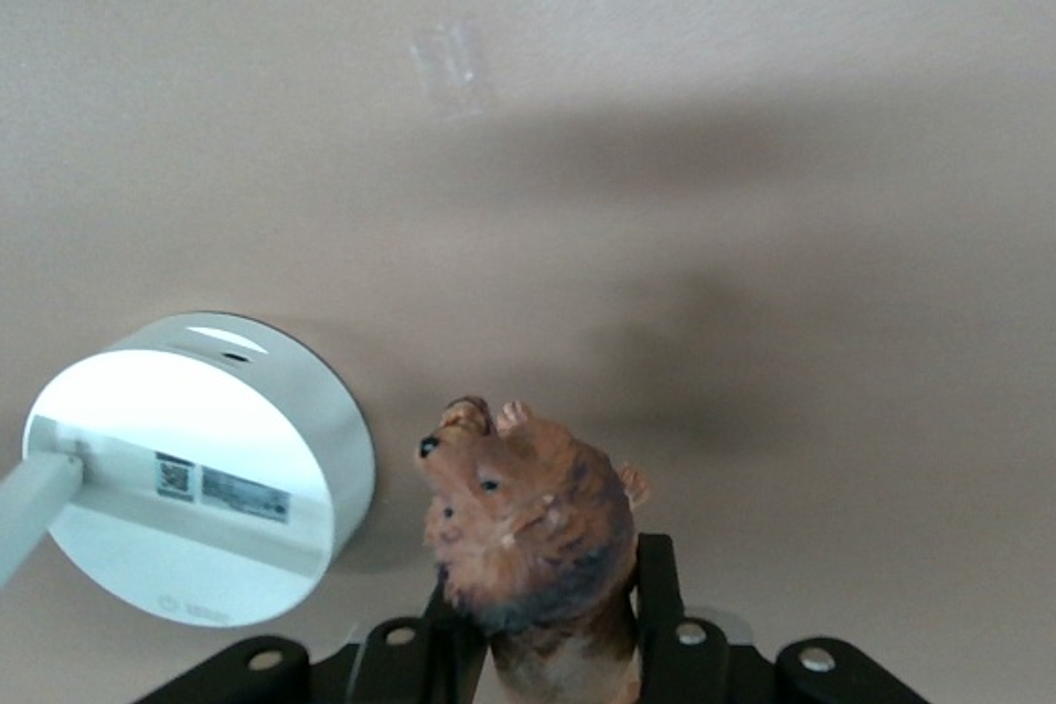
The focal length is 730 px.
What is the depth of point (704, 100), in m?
0.23
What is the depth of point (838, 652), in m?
0.11
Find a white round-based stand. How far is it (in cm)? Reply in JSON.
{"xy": [191, 471], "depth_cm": 26.2}
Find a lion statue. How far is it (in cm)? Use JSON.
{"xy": [531, 546], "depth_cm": 11.5}
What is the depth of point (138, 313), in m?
0.28
